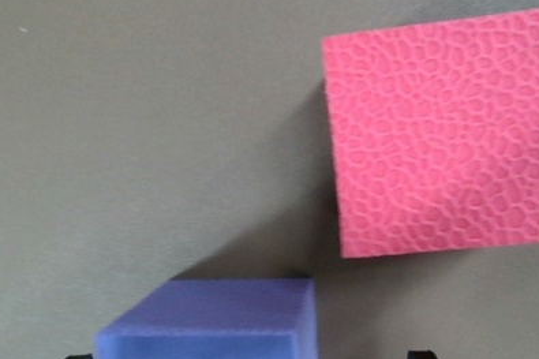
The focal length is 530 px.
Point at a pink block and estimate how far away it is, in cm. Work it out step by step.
Pixel: (452, 150)
Opposite edges: (440, 23), (460, 247)
Span in pixels = sqrt((460 - 440)**2 + (247 - 23)**2) = 225 px
True span ~ 5.9 cm
Distance from the camera = focal length * true span / span in pixels = 530 * 5.9 / 225 = 13.9 cm
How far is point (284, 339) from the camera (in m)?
0.145
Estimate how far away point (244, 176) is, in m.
0.209
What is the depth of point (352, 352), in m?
0.207
